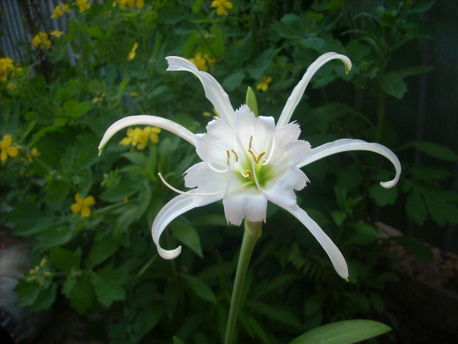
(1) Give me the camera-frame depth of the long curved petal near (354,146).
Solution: It's roughly 24.1 cm from the lens.
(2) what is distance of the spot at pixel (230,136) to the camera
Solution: Roughly 25.5 cm.
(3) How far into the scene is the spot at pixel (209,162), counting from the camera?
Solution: Its depth is about 25.1 cm.
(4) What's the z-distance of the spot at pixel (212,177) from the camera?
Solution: Estimated at 24.9 cm.
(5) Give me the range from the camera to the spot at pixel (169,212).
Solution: Roughly 25.2 cm from the viewpoint.
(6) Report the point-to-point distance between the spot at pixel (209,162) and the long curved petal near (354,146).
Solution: It's about 6.9 cm.
